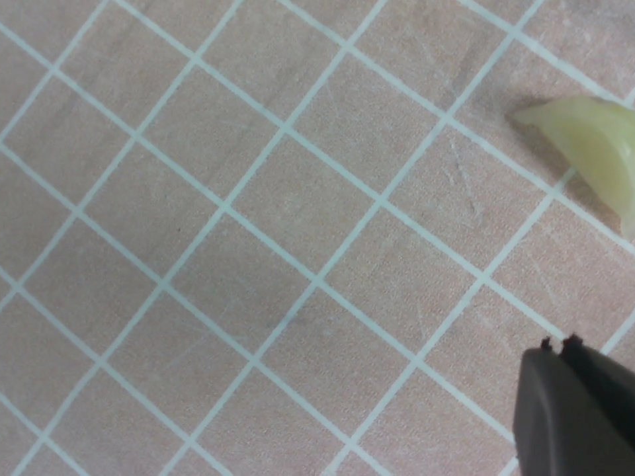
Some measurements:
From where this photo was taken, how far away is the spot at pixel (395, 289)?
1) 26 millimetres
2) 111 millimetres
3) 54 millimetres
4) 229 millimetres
4
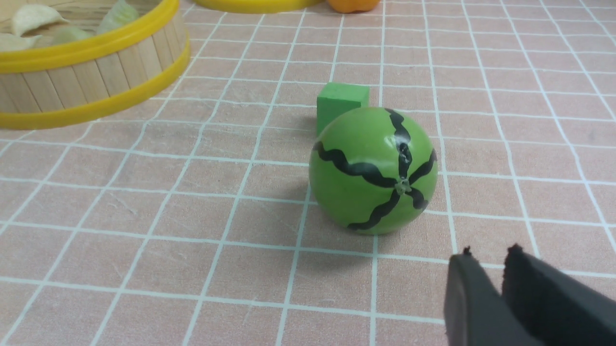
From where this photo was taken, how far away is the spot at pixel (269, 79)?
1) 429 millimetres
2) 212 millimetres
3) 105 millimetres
1
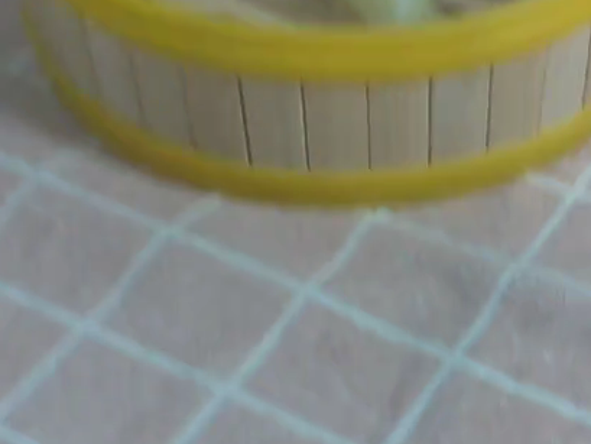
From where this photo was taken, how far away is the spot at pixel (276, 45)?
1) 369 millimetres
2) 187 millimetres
1
